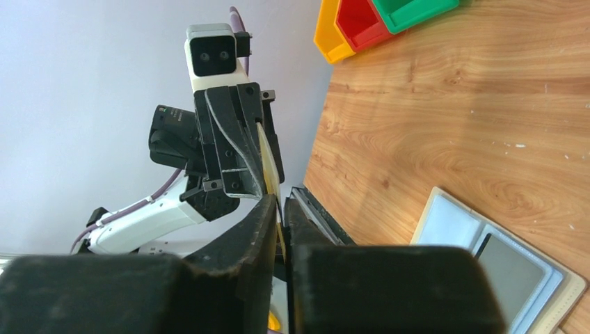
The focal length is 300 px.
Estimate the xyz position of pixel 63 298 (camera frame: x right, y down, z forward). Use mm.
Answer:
(-23, 14, 30)

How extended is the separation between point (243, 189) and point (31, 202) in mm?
728

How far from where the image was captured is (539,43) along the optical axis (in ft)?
0.88

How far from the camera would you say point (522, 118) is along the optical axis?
270 mm

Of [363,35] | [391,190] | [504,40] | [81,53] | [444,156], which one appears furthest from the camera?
[81,53]

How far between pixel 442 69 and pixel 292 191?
54.8cm

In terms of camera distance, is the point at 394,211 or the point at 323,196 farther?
the point at 323,196

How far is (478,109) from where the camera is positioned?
1.036 feet

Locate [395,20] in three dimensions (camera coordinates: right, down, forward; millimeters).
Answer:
(148, -207, 424)

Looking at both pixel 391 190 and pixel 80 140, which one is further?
pixel 80 140

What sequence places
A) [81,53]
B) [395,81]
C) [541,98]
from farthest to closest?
[81,53]
[395,81]
[541,98]

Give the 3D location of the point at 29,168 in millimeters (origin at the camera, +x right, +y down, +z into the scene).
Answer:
(-608, 6, 684)

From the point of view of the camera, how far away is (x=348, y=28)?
54.0 centimetres

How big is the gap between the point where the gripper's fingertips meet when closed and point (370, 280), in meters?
0.12

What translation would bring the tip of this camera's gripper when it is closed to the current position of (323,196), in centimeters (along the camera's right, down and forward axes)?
(7.4, 5.0, 50.3)

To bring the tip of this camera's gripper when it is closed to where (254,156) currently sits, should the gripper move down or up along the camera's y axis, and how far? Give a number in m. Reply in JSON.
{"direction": "up", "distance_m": 0.025}

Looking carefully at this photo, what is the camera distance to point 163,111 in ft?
1.11

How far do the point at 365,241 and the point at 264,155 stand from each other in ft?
0.99

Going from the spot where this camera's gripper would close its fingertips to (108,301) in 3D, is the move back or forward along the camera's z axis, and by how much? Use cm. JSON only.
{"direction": "back", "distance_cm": 11.6}

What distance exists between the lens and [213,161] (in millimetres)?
290

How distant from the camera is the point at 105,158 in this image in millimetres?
715

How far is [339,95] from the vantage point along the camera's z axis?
26.28 inches

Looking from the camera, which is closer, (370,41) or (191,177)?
(191,177)

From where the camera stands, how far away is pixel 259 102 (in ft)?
0.90

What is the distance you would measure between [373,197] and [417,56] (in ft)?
0.72

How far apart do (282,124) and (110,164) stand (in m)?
0.43

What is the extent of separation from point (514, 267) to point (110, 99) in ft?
2.65
